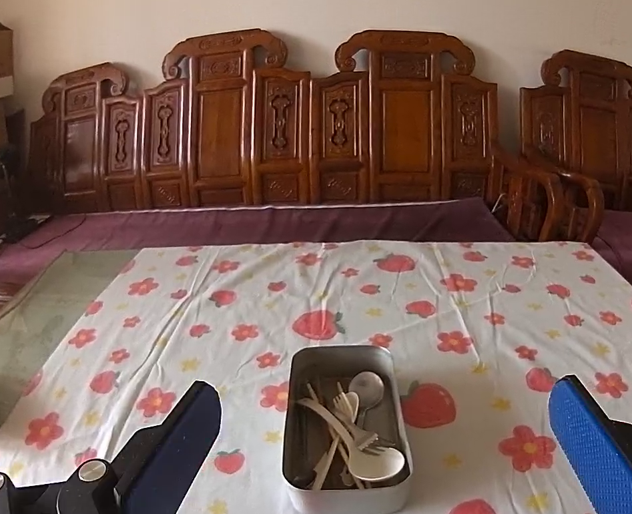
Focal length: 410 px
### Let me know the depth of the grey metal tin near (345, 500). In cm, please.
around 32.3cm

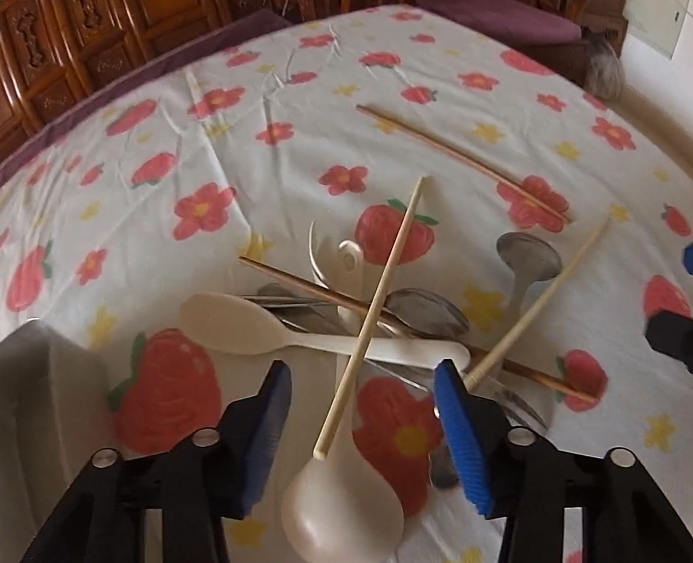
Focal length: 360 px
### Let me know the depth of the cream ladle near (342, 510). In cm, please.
around 12.2cm

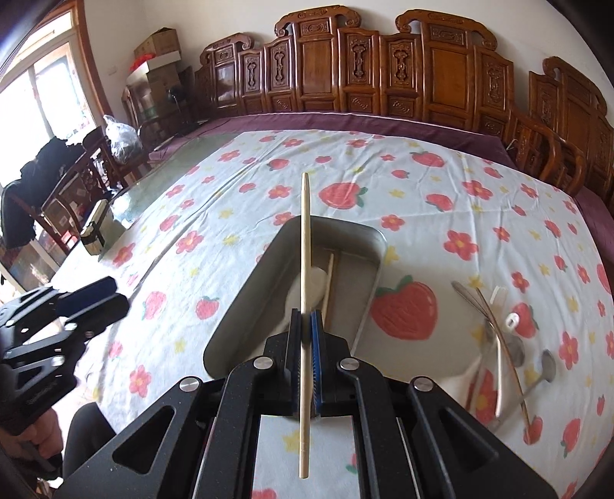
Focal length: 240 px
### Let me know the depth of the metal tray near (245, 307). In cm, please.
around 23.5cm

